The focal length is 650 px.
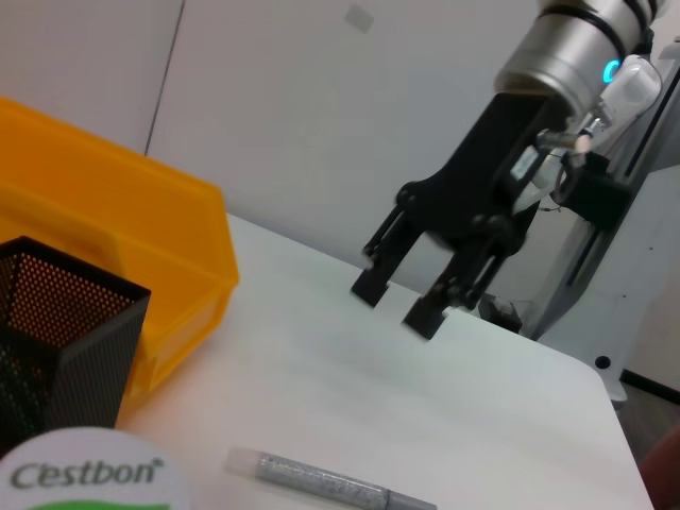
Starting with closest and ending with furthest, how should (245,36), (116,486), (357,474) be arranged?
(116,486), (357,474), (245,36)

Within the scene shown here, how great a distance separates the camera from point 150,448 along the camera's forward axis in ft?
0.37

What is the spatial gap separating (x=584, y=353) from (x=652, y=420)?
0.95 meters

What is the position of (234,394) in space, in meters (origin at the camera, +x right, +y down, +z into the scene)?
(-0.068, 0.095, 0.450)

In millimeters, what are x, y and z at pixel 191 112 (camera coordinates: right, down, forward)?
(-170, -177, 784)

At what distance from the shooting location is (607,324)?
77.44 inches

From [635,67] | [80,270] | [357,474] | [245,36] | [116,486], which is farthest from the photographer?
[635,67]

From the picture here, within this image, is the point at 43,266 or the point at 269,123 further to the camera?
the point at 269,123

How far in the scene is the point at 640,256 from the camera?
1.89 m

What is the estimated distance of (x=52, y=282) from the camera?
0.32 meters

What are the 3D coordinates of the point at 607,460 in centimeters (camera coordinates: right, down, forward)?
(23.1, 17.1, 55.2)

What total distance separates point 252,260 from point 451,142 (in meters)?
0.27

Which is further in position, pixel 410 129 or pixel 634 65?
pixel 634 65

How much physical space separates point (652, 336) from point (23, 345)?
10.020 feet

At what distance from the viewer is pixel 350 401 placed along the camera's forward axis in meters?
0.49

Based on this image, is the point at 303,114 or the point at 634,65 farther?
the point at 634,65

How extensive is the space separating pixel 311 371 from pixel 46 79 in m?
0.35

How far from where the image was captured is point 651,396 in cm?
291.7

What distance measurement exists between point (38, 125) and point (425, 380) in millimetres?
367

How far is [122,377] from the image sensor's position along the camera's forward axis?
0.32m

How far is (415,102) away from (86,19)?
351 millimetres

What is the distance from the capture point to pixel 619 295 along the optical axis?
1933 mm

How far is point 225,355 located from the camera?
492 millimetres
